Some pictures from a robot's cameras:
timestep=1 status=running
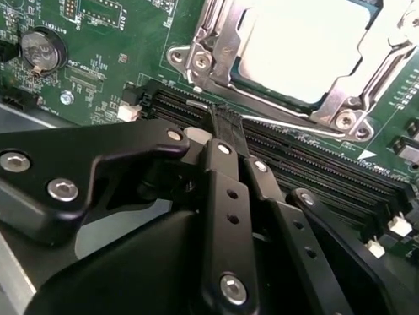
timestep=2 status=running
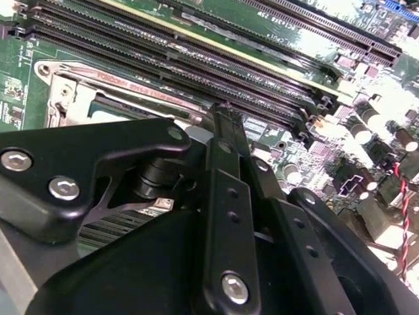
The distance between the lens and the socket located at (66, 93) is 15.6 centimetres.
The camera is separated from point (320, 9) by 14.2 centimetres.
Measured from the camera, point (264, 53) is 14.6 centimetres away.
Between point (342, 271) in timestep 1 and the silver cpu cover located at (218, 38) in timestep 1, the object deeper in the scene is the silver cpu cover located at (218, 38) in timestep 1.
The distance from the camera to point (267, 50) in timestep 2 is 14.4 centimetres.
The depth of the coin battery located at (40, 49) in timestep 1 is 15.9 centimetres.
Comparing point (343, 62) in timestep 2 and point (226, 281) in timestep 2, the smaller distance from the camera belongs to point (226, 281) in timestep 2.
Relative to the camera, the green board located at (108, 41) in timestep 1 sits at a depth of 15.6 centimetres.
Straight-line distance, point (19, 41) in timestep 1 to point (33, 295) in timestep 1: 15.0 centimetres.
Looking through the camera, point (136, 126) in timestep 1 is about 11.0 centimetres away.
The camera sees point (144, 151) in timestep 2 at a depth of 10.1 centimetres.
